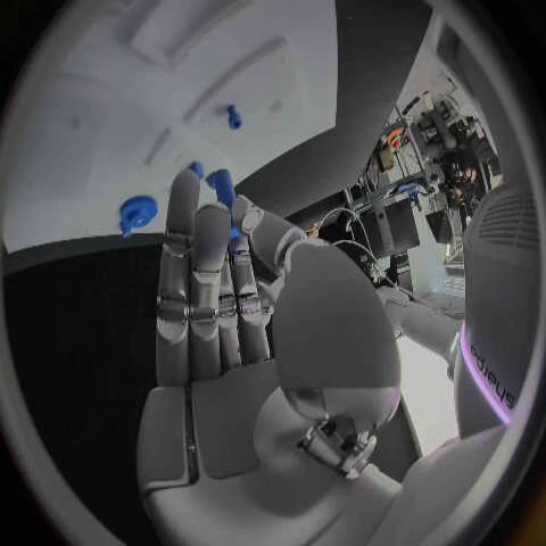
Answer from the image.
Q1. Verify: the spot at <143, 176> has smaller depth from the camera than the spot at <185, 113>.
A1. no

Q2. Quick one: the spot at <149, 166> or the spot at <357, 115>, which is farther out from the camera?
A2. The spot at <357, 115> is farther.

Q3. Please compare the spot at <233, 110> and the spot at <256, 162> and say which is nearer to the camera.
A3. Pretty sure it's the spot at <233, 110>.

Q4. Please report the distance between the lens and the spot at <248, 165>.
A4. 23.3 centimetres, roughly.

